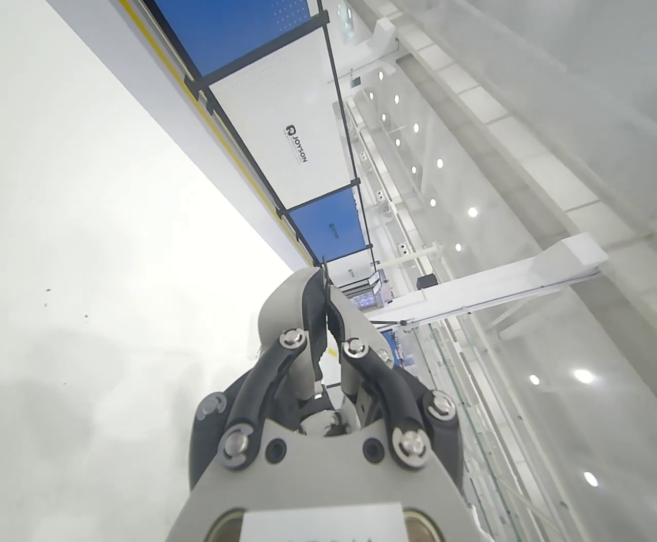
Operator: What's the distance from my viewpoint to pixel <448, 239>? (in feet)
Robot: 18
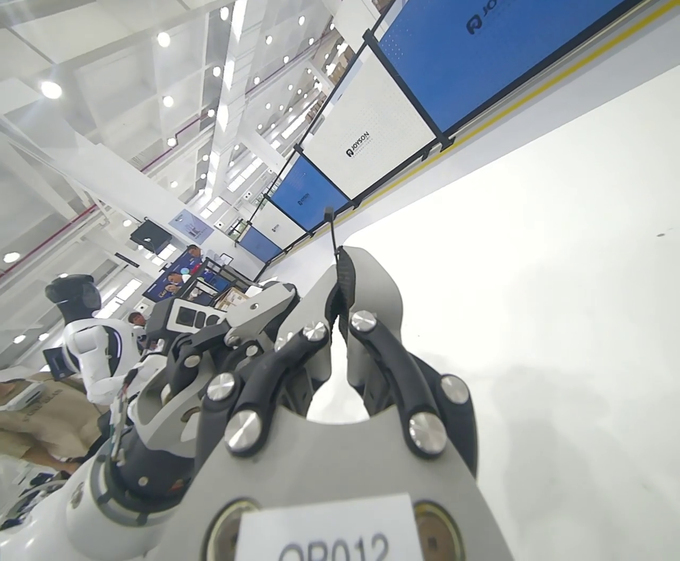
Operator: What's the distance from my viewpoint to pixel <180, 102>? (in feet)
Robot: 20
